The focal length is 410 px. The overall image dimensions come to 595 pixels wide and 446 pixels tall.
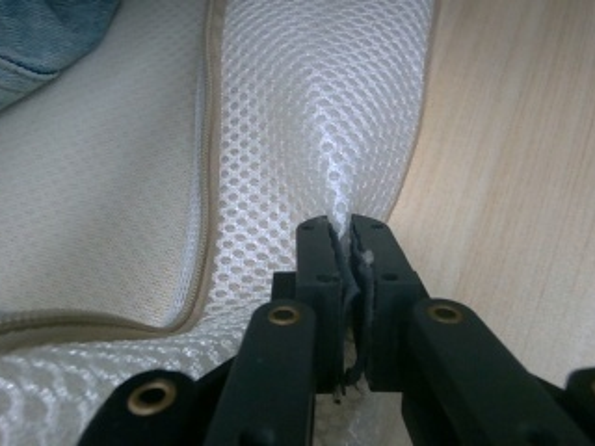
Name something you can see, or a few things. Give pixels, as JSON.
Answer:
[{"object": "mesh", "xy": [313, 112]}]

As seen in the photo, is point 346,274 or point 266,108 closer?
point 346,274

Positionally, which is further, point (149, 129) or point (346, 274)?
point (149, 129)

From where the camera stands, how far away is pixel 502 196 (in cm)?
11.5

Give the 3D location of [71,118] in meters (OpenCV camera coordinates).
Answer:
(-0.066, -0.031, 0.120)

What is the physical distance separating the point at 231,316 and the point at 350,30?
3.51 inches

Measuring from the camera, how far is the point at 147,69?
125 millimetres

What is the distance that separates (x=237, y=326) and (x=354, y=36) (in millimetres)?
89

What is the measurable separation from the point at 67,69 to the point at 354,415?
0.132 metres

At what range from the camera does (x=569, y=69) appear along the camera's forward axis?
0.416 feet

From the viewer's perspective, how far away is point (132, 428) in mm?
50

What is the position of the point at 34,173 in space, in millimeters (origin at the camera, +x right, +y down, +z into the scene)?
(-72, -14, 112)

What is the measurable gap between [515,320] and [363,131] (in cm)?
6.3

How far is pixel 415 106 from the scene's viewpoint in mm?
110

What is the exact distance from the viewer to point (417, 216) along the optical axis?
104 mm

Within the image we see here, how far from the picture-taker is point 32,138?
0.387 feet

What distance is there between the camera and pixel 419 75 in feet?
0.372
